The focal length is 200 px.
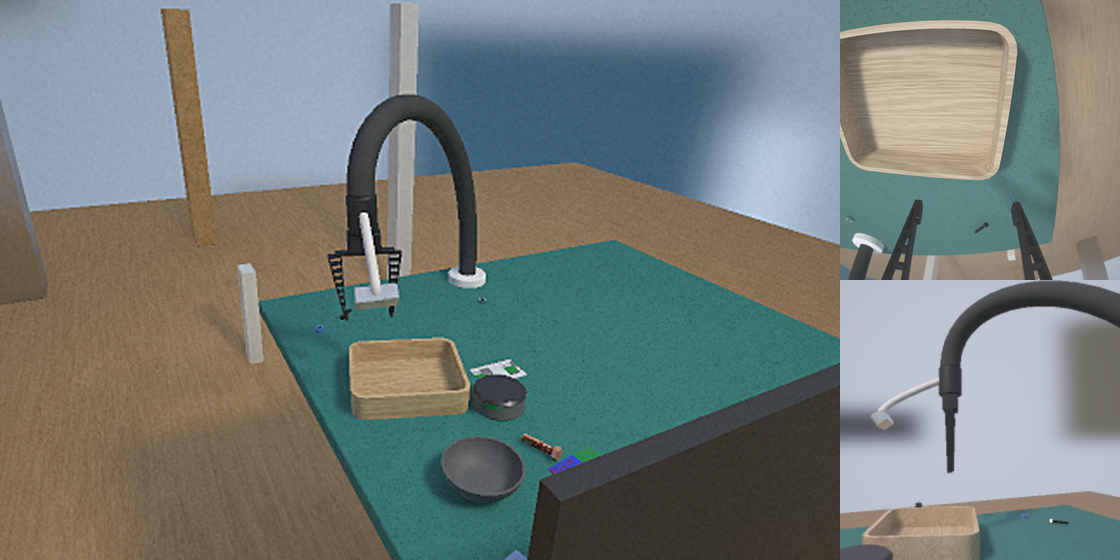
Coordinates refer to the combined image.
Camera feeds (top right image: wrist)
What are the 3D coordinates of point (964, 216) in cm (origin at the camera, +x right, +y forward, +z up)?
(-2.5, 34.4, -14.0)

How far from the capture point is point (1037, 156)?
0.264 meters

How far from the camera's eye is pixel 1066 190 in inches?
65.52

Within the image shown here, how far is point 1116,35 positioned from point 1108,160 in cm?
100.6

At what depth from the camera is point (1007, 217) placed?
34.7 cm

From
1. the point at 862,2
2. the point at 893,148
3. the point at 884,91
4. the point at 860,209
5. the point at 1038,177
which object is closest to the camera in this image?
the point at 862,2

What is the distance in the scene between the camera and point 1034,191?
1.003 ft

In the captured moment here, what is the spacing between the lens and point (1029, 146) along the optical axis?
25.5cm

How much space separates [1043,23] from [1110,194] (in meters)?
2.193

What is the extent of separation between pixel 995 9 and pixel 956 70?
0.074m

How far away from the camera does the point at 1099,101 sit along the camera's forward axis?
1.174 meters

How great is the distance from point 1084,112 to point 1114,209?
1.566m

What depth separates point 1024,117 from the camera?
9.08 inches

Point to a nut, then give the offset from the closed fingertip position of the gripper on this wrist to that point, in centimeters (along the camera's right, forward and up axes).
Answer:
(849, 218), offset (-28.3, 21.4, -13.3)

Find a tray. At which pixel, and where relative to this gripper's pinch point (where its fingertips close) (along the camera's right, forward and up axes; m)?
[922,95], offset (-0.054, 0.065, 0.098)

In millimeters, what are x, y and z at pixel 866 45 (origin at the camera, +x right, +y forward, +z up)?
(-118, 170, 103)

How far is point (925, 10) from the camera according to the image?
6.26 inches

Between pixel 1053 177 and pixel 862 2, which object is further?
pixel 1053 177

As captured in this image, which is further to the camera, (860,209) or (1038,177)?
(860,209)

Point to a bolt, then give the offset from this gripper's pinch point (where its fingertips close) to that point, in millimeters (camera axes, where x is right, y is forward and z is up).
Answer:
[982,227], offset (16, 212, -118)
